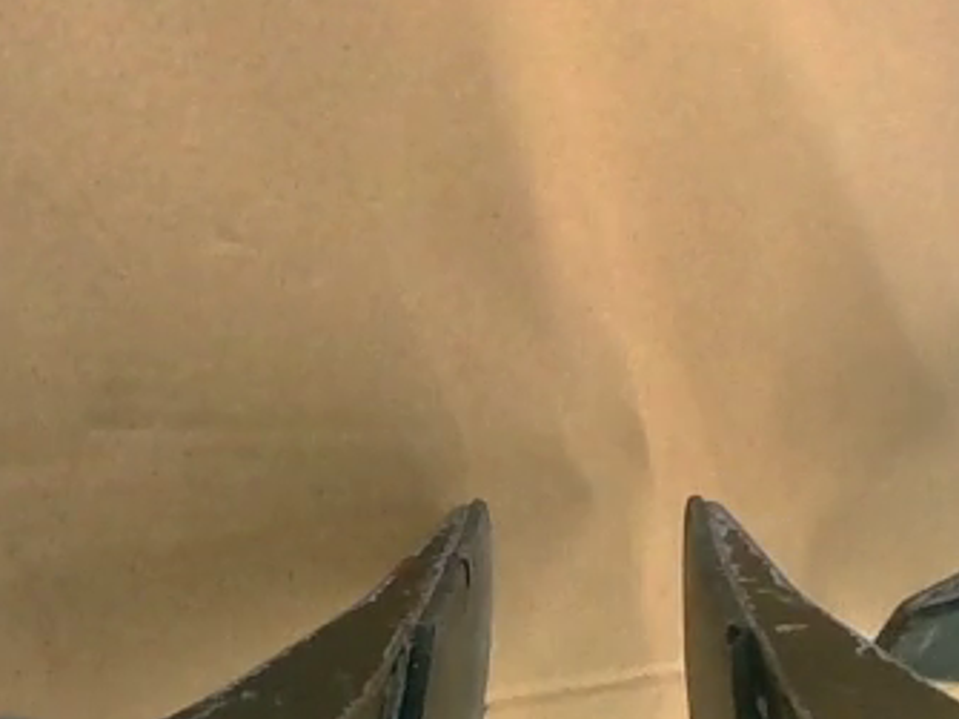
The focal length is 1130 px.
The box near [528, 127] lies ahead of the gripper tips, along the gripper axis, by 53 mm.
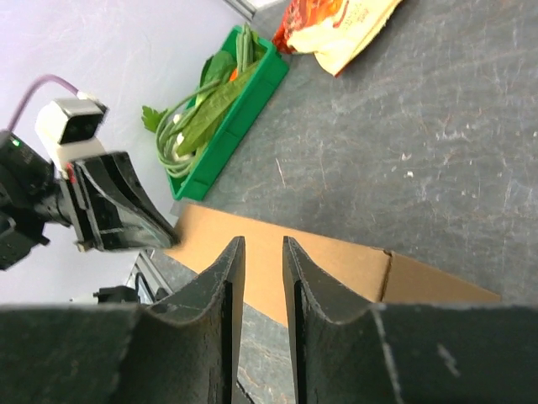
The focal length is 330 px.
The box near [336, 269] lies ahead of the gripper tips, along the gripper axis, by 8 mm.
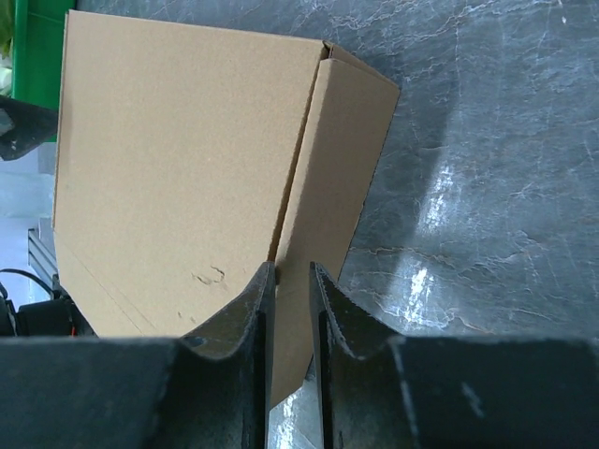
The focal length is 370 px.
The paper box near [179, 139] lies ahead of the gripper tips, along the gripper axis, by 70 mm.
